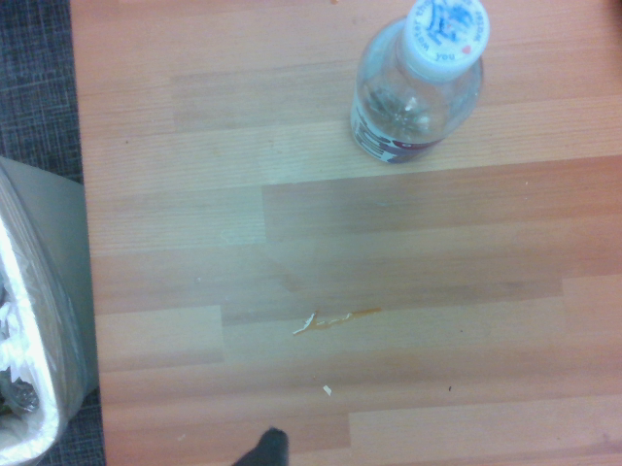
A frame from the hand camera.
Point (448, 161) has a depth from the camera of 17 in.
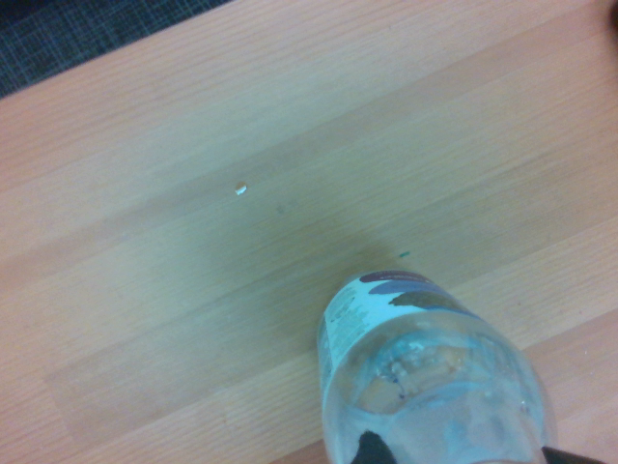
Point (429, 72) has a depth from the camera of 11 in.
